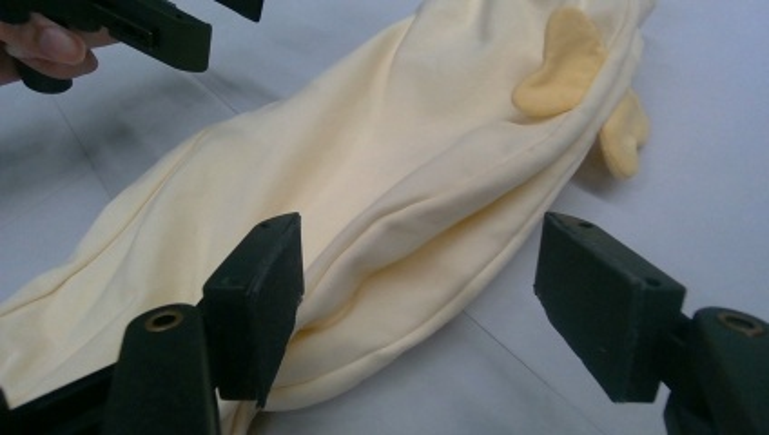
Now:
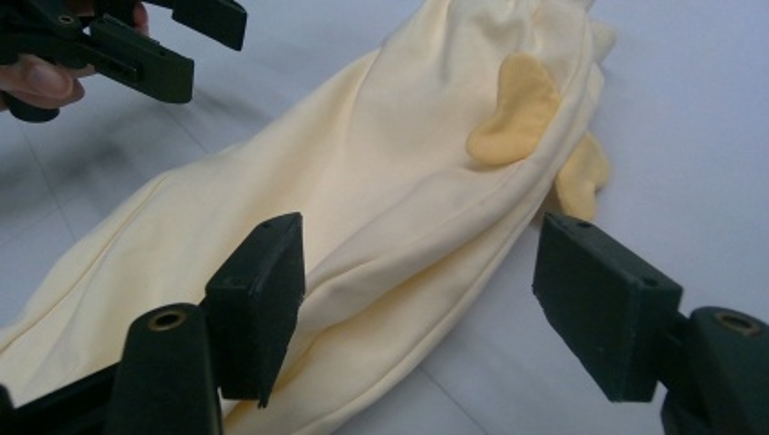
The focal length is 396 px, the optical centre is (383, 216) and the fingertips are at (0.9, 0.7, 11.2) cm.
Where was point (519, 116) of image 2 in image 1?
[566, 69]
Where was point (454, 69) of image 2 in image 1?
[495, 29]
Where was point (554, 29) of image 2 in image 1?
out of view
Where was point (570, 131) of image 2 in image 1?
[615, 85]
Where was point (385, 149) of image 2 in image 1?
[424, 108]
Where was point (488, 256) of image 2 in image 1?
[536, 202]
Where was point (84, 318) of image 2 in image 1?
[135, 260]
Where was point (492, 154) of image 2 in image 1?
[539, 106]
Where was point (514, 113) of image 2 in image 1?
[560, 66]
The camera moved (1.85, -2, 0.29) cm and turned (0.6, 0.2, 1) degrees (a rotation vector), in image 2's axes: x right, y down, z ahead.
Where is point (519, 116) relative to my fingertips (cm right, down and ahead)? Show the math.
Same point in image 1: (566, 69)
Lens distortion: small
Without the rotation = (566, 69) rotated by (-0.6, -0.2, -1) degrees = (561, 71)
Disparity in y = 71 − 116 = -45 px
Pixels from centre = 71 − 216 = -145 px
Depth = (focal length × move down − pixels from centre × move ahead) ÷ disparity = (396 × (-2) − (-145) × 0.29) ÷ (-45) = (-792 − (-42.05)) ÷ (-45) = -749.95 ÷ (-45) = 16.7 cm
Right of the camera = (x − centre x) × depth ÷ focal length = (519 − 383) × 16.7 ÷ 396 = 5.7 cm
Down from the camera = (y − centre y) × depth ÷ focal length = (116 − 216) × 16.7 ÷ 396 = -4.2 cm
Offset = (right, down, depth) − fingertips = (5.7, -4.2, 16.7) − (0.9, 0.7, 11.2) = (4.8, -4.9, 5.5) cm
Between the fingers? no
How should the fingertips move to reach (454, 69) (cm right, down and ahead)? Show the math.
Same point in image 1: (495, 29)
Lens distortion: small
Without the rotation = (495, 29) rotated by (-0.6, -0.2, -1) degrees = (490, 32)
Disparity in y = 32 − 69 = -37 px
Pixels from centre = 32 − 216 = -184 px
Depth = (focal length × move down − pixels from centre × move ahead) ÷ disparity = (396 × (-2) − (-184) × 0.29) ÷ (-37) = (-792 − (-53.36)) ÷ (-37) = -738.64 ÷ (-37) = 20.0 cm
Right of the camera = (x − centre x) × depth ÷ focal length = (454 − 383) × 20.0 ÷ 396 = 3.6 cm
Down from the camera = (y − centre y) × depth ÷ focal length = (69 − 216) × 20.0 ÷ 396 = -7.4 cm
Offset = (right, down, depth) − fingertips = (3.6, -7.4, 20.0) − (0.9, 0.7, 11.2) = (2.7, -8.1, 8.8) cm
Between the fingers? no
